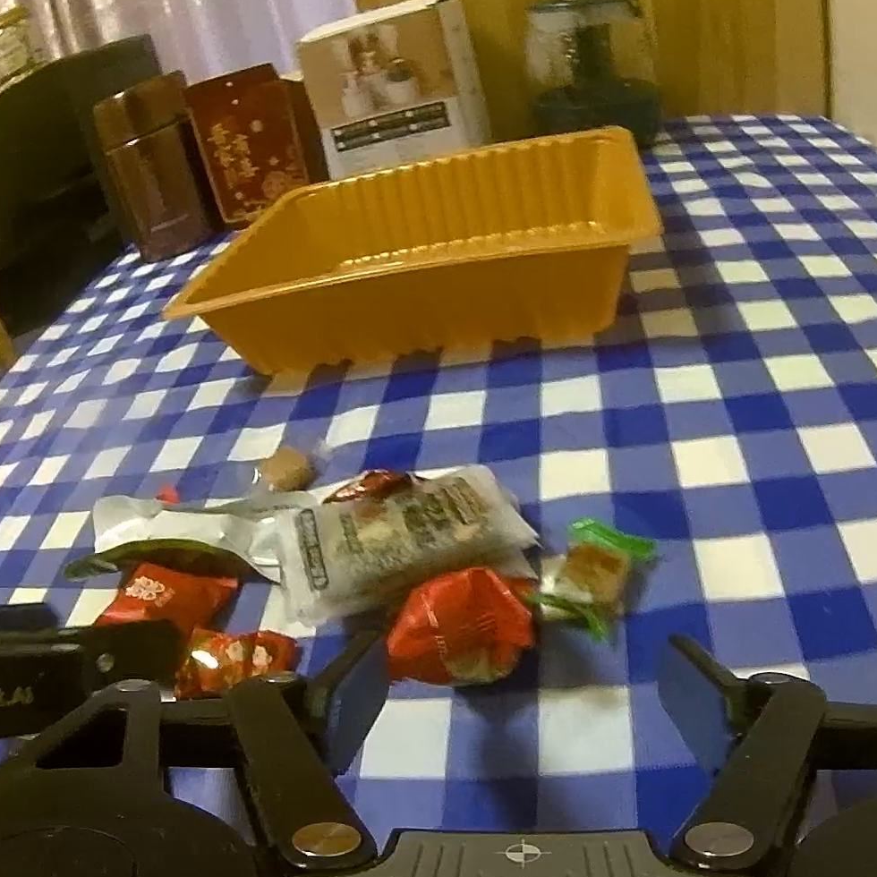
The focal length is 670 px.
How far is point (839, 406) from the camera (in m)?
0.28
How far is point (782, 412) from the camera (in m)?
0.28
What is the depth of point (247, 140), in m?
0.56
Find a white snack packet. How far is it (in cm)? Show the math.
Pixel: (346, 555)
Edge pixels: (281, 571), (517, 511)
Size in the image = √((517 − 281)² + (571 − 511)²) = 244 px
Physical size ≈ 8.4 cm
Distance = focal length × physical size ÷ size in the image = 670 × 8.4 ÷ 244 = 23.1 cm
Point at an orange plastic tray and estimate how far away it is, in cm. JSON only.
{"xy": [525, 216], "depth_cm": 46.8}
